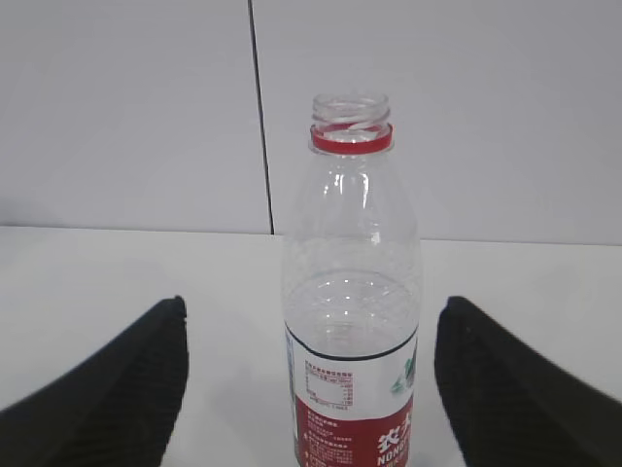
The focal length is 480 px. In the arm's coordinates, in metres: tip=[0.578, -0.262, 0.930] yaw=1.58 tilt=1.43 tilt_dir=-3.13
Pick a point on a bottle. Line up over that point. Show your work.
Bottle: pixel (351, 284)
Spot straight below the gripper: below the picture
Gap right in the picture: about 0.018 m
Gap up in the picture: about 0.057 m
Picture right, in the arm's axes = (cos(yaw), sin(yaw)) = (cos(1.58), sin(1.58)) = (-0.009, 1.000)
Picture up, in the arm's axes = (-sin(yaw), cos(yaw)) = (-1.000, -0.009)
Move = gap right * picture right + gap up * picture up = 0.018 * (-0.009, 1.000) + 0.057 * (-1.000, -0.009) = (-0.057, 0.017) m
Target = tip + move = (0.578, -0.262) + (-0.057, 0.017) = (0.521, -0.245) m
Distance to move = sqrt((-0.057)^2 + 0.017^2) = 0.059 m
Lined up before moving (within 0.02 m)? 0.059 >= 0.02, so no
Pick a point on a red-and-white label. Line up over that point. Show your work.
Red-and-white label: pixel (351, 404)
Spot straight below the gripper: below the picture
Gap right in the picture: about 0.016 m
Gap up in the picture: about 0.043 m
Picture right, in the arm's axes = (cos(yaw), sin(yaw)) = (cos(1.58), sin(1.58)) = (-0.009, 1.000)
Picture up, in the arm's axes = (-sin(yaw), cos(yaw)) = (-1.000, -0.009)
Move = gap right * picture right + gap up * picture up = 0.016 * (-0.009, 1.000) + 0.043 * (-1.000, -0.009) = (-0.043, 0.016) m
Target = tip + move = (0.578, -0.262) + (-0.043, 0.016) = (0.535, -0.246) m
Distance to move = sqrt((-0.043)^2 + 0.016^2) = 0.046 m
Lined up before moving (within 0.02 m)? 0.046 >= 0.02, so no
